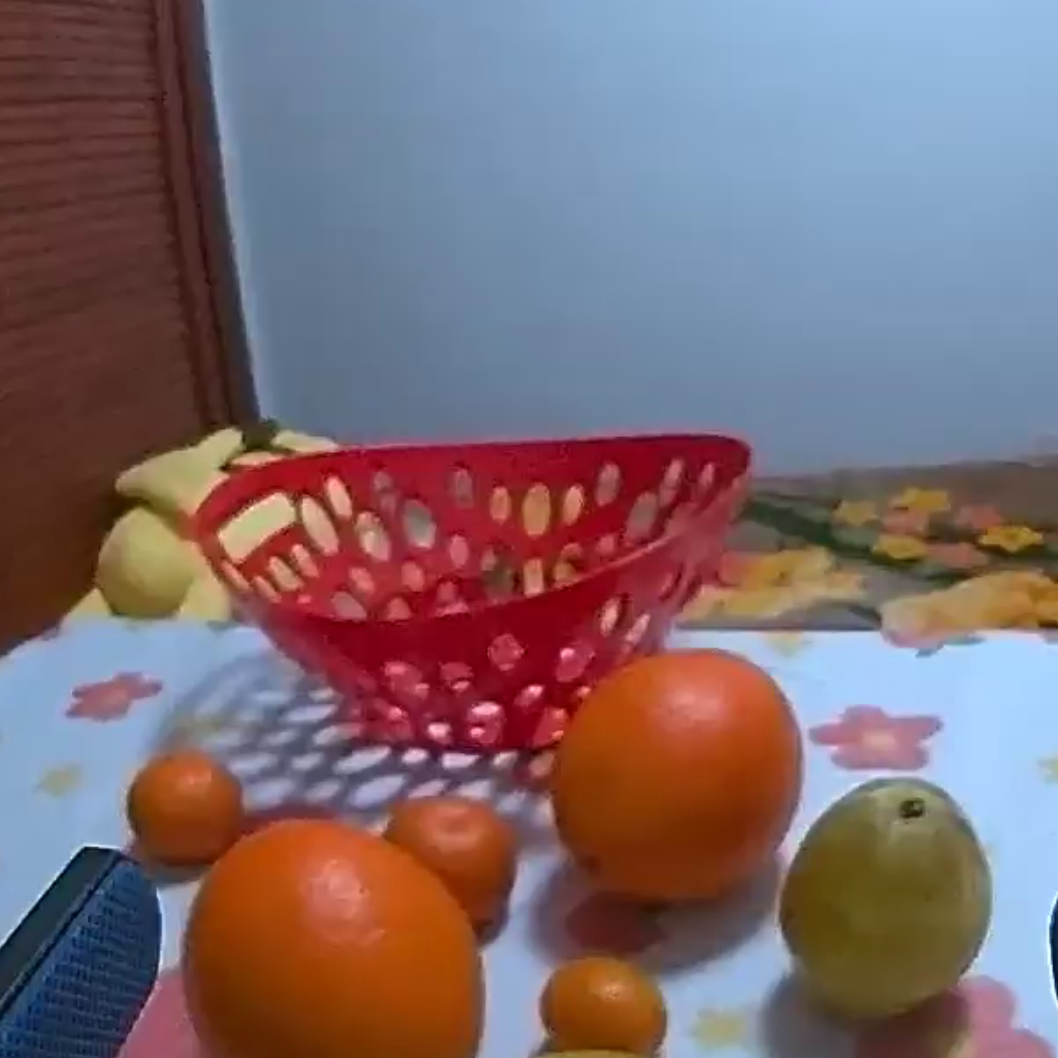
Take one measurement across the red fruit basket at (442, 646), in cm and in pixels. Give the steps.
Real size ≈ 17.6 cm
Edges: (236, 607), (693, 588)
Size in the image = √((693 − 236)² + (607 − 588)²) = 457 px
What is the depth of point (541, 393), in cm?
238.5
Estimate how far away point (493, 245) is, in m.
2.284
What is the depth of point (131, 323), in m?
1.250
